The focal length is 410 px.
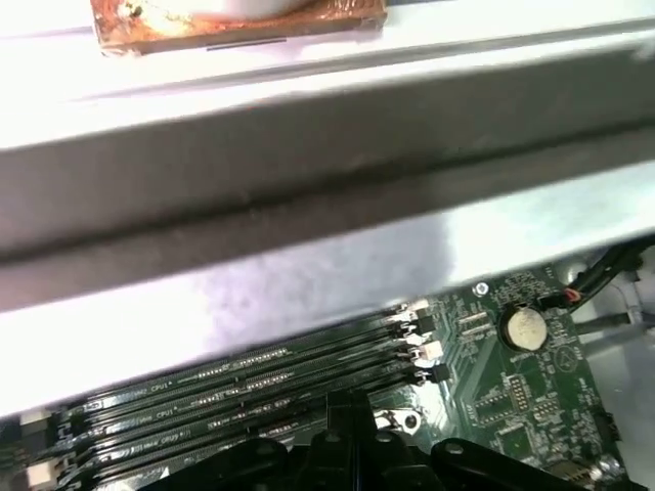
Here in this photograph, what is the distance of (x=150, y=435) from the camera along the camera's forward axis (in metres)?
0.158

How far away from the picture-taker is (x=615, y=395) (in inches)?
8.35

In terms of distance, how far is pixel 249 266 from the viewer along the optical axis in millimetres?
30

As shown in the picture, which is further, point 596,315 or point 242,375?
point 596,315

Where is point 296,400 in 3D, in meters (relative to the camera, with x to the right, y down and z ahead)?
(-0.012, 0.063, 0.169)

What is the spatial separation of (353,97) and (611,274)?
0.239 metres

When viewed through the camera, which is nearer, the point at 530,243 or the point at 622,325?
the point at 530,243

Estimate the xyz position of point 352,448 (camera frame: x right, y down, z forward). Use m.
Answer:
(0.007, 0.052, 0.105)

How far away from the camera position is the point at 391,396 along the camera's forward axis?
177mm

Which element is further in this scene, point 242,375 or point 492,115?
point 242,375

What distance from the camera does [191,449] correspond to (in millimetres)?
160

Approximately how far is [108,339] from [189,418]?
0.152 m

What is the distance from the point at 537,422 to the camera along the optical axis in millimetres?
187

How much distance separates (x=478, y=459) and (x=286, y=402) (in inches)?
3.47

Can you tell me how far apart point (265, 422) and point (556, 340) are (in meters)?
0.143

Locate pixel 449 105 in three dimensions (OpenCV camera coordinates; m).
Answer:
(0.011, -0.012, 0.034)

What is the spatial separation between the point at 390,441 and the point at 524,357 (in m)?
0.111

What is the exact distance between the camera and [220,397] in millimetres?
165

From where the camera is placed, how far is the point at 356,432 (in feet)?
0.383

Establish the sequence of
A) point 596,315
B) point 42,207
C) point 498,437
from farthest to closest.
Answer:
point 596,315 > point 498,437 > point 42,207

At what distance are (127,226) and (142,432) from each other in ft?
0.520

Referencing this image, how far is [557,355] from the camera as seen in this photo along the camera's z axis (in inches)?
7.70

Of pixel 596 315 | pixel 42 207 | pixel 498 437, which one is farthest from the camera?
pixel 596 315
